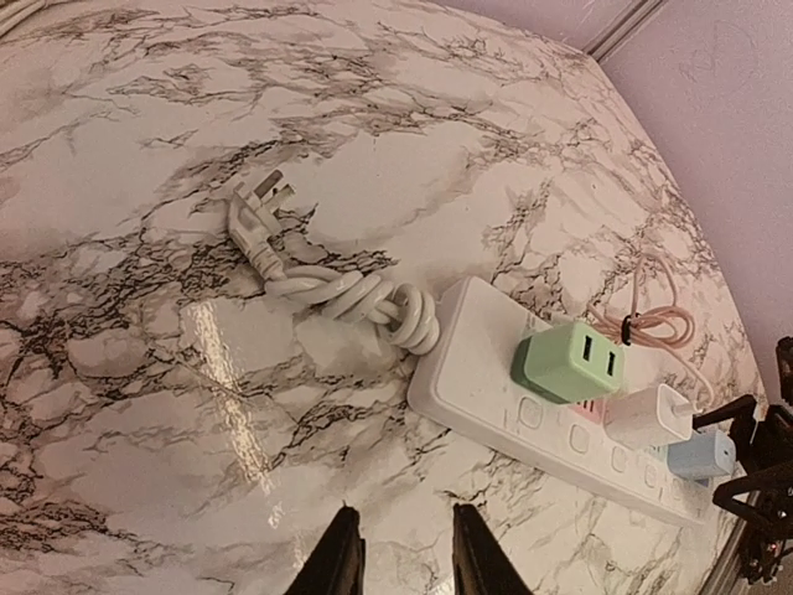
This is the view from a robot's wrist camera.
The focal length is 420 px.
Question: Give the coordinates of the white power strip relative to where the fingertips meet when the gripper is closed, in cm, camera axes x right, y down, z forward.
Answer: (2.9, -1.1, 11.4)

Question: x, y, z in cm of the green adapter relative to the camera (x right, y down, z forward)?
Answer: (7.9, 2.8, 19.1)

